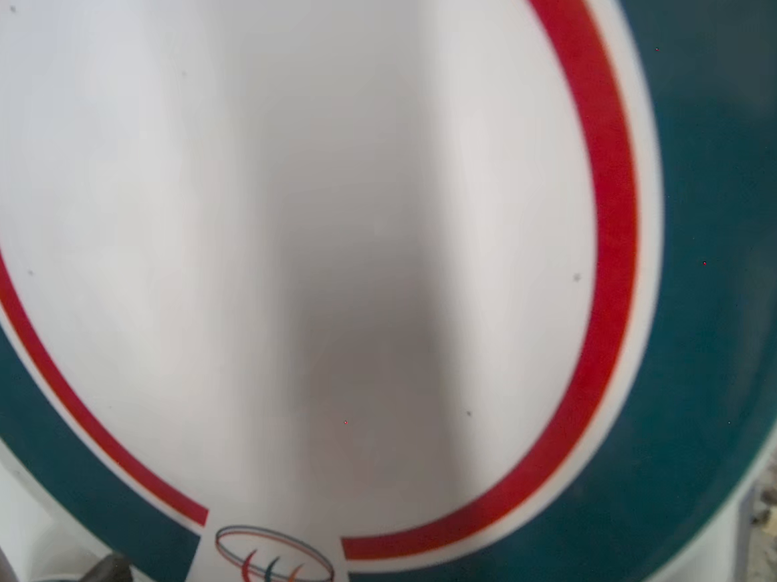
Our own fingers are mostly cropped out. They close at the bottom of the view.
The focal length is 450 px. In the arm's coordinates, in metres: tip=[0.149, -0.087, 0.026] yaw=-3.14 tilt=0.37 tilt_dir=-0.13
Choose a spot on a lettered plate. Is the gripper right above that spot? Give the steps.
Lettered plate: pixel (360, 227)
Where the gripper would land: (382, 485)
Gap right in the picture ≈ -0.006 m
Gap up in the picture ≈ 0.063 m
Picture right, in the arm's axes = (cos(yaw), sin(yaw)) = (cos(-3.14), sin(-3.14)) = (-1.000, -0.002)
Picture up, in the arm's axes = (-sin(yaw), cos(yaw)) = (0.002, -1.000)
Move = gap right × picture right + gap up × picture up = -0.006 × (-1.000, -0.002) + 0.063 × (0.002, -1.000) = (0.006, -0.063) m
Target = tip + move = (0.149, -0.087) + (0.006, -0.063) = (0.155, -0.150) m
Distance to move = √(0.006² + (-0.063)²) = 0.063 m
Lined up (within 0.02 m)? 0.063 ≥ 0.02, so no
